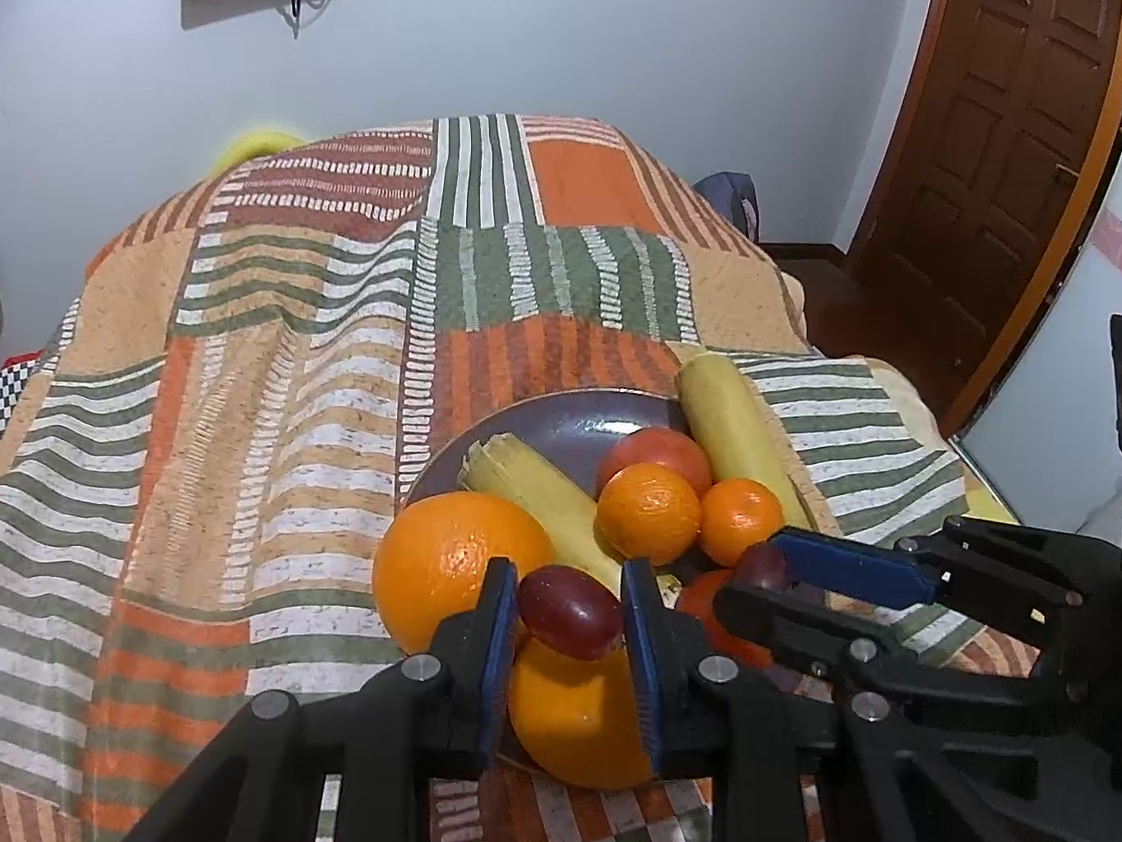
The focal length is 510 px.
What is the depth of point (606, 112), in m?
1.132
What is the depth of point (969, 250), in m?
1.314
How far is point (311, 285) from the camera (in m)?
0.312
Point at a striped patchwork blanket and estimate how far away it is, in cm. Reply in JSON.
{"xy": [283, 406], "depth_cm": 26.3}
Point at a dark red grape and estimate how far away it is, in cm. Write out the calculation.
Location: (569, 612)
Edge pixels: (547, 646), (590, 576)
Size in pixels = sqrt((590 - 547)^2 + (646 - 576)^2) = 82 px
True size ≈ 1.9 cm
Depth = focal length * true size / size in pixels = 510 * 1.9 / 82 = 11.8 cm
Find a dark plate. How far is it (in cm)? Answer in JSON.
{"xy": [562, 420], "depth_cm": 25.9}
